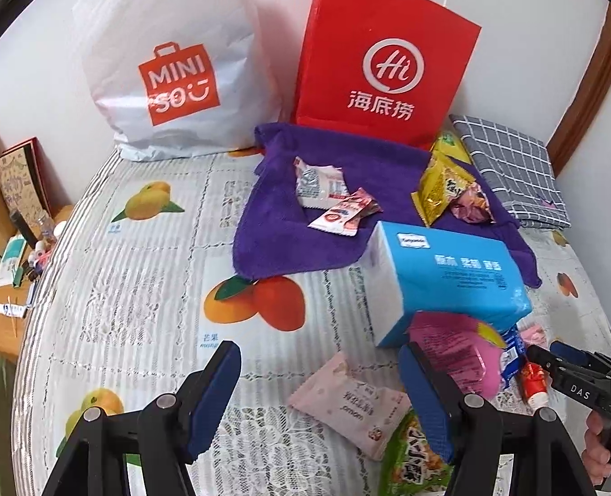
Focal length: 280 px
depth at the green snack near <407, 469> - 12.0cm
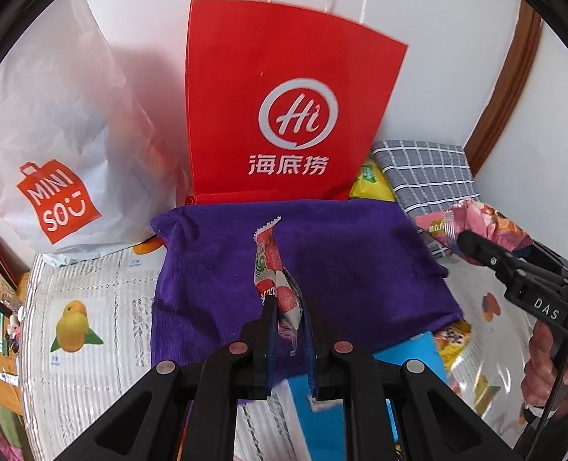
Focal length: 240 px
depth at the small red-and-white snack packet near <273, 271> - 11.7cm
